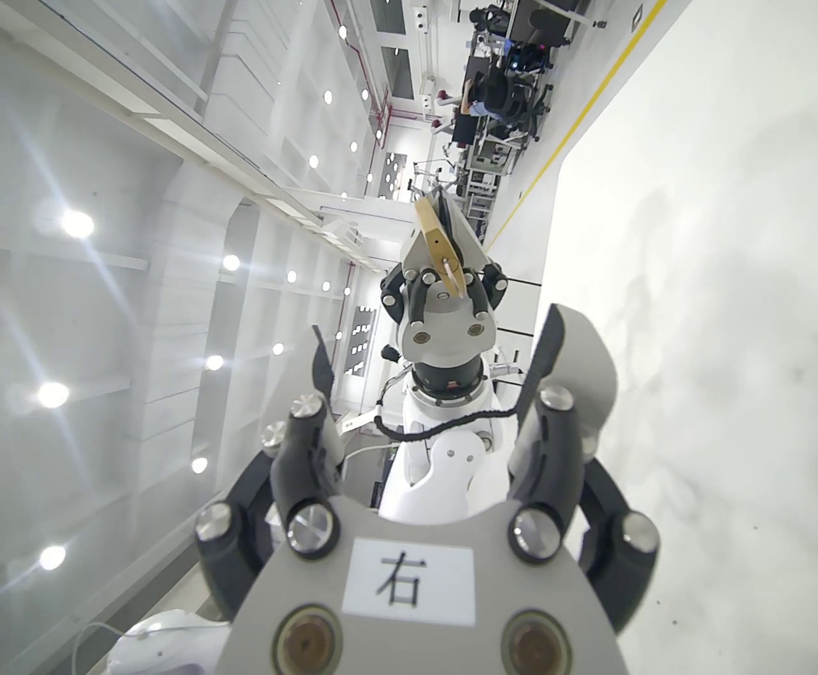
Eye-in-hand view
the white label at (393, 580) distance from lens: 6 centimetres
